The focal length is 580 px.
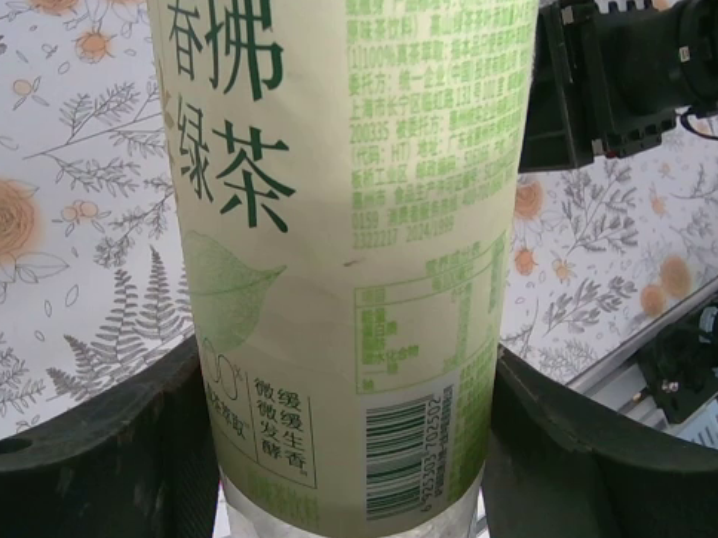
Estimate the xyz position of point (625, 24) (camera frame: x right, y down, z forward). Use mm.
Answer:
(156, -144, 341)

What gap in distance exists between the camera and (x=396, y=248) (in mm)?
74

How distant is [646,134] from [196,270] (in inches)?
14.05

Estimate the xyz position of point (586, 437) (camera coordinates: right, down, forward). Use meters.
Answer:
(0.030, 0.023, 0.078)

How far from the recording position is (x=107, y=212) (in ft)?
1.079

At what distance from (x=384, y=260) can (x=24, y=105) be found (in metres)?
0.322

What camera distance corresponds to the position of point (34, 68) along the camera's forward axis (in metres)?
0.323

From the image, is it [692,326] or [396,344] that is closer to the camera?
[396,344]

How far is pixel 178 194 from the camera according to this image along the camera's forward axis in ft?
0.280

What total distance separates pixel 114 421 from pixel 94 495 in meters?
0.016

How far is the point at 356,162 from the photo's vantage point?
0.223 feet

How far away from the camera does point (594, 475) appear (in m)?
0.066

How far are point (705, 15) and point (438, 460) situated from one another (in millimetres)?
305

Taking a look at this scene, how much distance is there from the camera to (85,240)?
321mm

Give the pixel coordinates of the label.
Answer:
[349,191]

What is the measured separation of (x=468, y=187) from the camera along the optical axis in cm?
7.6

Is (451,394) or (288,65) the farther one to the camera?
(451,394)

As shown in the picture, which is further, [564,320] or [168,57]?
[564,320]
